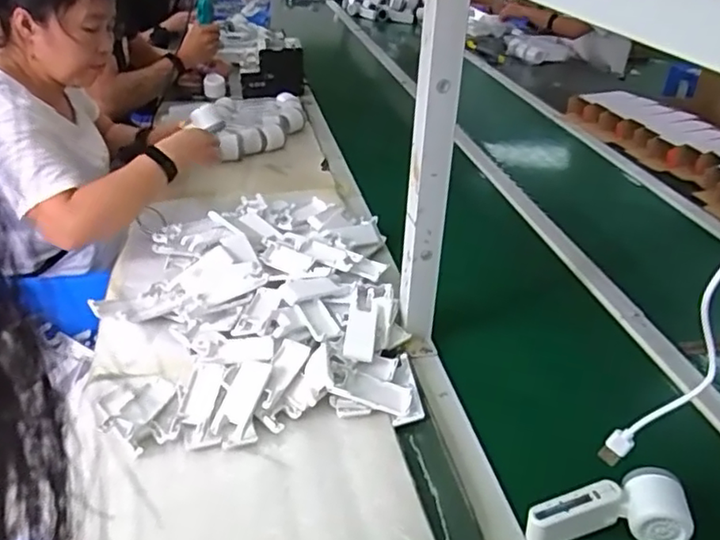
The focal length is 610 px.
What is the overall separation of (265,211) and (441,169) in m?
0.42

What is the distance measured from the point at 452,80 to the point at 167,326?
49.0cm

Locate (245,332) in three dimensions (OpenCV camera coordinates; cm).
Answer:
(-15.0, 7.8, 81.1)

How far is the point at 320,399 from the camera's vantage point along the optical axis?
0.73m

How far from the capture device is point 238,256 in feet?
3.05

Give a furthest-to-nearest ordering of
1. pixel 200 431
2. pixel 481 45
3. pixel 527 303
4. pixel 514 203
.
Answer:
pixel 481 45 > pixel 514 203 > pixel 527 303 > pixel 200 431

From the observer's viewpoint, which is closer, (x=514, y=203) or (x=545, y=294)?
(x=545, y=294)

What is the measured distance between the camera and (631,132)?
1503 millimetres

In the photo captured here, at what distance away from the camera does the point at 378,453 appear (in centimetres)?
70.8

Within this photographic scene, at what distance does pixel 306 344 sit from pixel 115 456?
0.26 m

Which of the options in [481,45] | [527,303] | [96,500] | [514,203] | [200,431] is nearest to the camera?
[96,500]

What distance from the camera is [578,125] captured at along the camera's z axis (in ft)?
5.46

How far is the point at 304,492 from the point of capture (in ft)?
2.17

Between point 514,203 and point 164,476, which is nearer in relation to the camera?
point 164,476

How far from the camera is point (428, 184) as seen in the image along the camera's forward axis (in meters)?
0.74

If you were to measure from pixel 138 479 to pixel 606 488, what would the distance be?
48.1cm

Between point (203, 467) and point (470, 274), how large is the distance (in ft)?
2.02

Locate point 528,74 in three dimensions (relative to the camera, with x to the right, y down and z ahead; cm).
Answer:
(59.6, -69.4, 208.2)

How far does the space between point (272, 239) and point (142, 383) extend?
0.31m

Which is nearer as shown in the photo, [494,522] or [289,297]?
[494,522]

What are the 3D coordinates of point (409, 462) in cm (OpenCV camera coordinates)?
(5.5, 20.9, 70.0)

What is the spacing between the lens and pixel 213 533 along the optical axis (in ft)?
2.03

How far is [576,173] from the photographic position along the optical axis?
1665 mm
